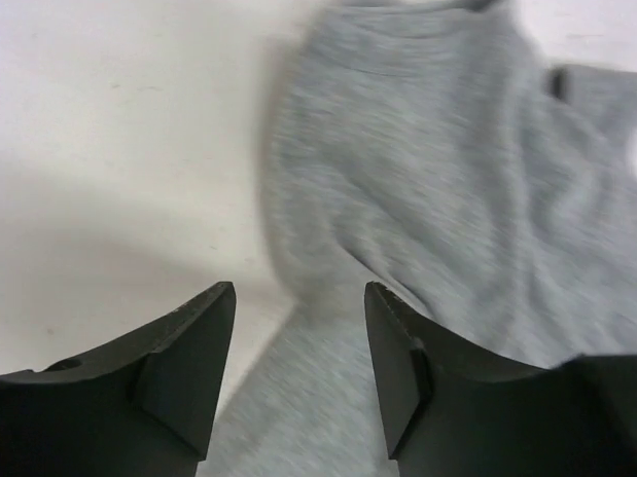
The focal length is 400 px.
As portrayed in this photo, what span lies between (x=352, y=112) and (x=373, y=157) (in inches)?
0.95

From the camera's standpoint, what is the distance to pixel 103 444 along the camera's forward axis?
6.1cm

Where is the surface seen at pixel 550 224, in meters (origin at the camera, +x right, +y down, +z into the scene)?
(0.127, -0.008, 0.222)

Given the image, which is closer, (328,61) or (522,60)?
(328,61)

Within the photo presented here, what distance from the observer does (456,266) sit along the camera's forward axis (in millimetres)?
212

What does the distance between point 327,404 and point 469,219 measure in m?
0.121

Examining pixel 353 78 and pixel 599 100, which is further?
pixel 599 100

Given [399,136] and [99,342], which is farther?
[399,136]

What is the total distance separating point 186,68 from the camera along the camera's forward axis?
0.181 metres

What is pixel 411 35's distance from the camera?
201mm

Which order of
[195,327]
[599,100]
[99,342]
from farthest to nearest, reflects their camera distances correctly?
[599,100] > [99,342] > [195,327]

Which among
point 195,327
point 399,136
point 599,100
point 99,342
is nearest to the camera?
point 195,327

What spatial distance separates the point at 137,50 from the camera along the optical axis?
17.7cm

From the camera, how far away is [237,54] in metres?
0.186

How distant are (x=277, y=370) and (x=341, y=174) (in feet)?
0.333

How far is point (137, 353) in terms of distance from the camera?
0.082 m

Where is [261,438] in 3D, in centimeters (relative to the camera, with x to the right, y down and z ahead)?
(-2.8, 9.9, 19.6)

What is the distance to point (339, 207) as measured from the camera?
0.198 metres

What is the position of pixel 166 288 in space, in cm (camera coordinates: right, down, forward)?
(-7.1, 2.3, 18.4)

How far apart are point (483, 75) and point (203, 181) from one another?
6.00 inches

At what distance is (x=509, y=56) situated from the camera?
0.212 metres

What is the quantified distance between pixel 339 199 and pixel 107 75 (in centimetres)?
11.8

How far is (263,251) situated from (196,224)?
0.111 feet
